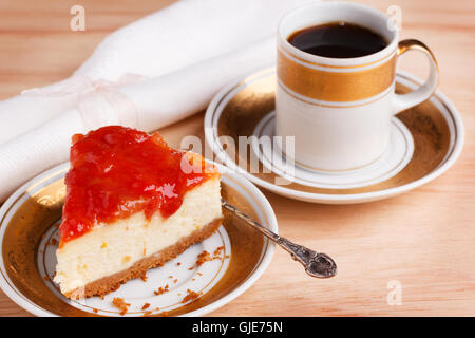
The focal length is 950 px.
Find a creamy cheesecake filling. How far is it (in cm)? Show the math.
Pixel: (134, 239)
Edges: (54, 279), (219, 199)
Size in pixels = sqrt((219 - 54)^2 + (279 - 199)^2) = 183 px
Physical size ≈ 7.8 cm
Depth = focal length * physical size / size in pixels = 950 * 7.8 / 183 = 40.5 cm
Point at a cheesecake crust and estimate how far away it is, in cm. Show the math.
Pixel: (143, 264)
Edges: (71, 298), (221, 222)
Size in pixels = sqrt((221 - 71)^2 + (298 - 222)^2) = 168 px
Physical size ≈ 7.2 cm
Depth = focal length * physical size / size in pixels = 950 * 7.2 / 168 = 40.7 cm
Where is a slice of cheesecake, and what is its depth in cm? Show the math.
Pixel: (130, 208)
Edges: (56, 280), (193, 153)
Size in pixels = sqrt((193 - 56)^2 + (280 - 153)^2) = 187 px
Physical size ≈ 8.0 cm
Depth = focal length * physical size / size in pixels = 950 * 8.0 / 187 = 40.6 cm
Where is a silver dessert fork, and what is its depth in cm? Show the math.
Pixel: (295, 249)
Edges: (221, 202), (336, 274)
Size in pixels = sqrt((336 - 221)^2 + (274 - 202)^2) = 136 px
Physical size ≈ 5.6 cm
Depth = focal length * physical size / size in pixels = 950 * 5.6 / 136 = 39.1 cm
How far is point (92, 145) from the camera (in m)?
0.419
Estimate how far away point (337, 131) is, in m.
0.434
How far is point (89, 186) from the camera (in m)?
0.400
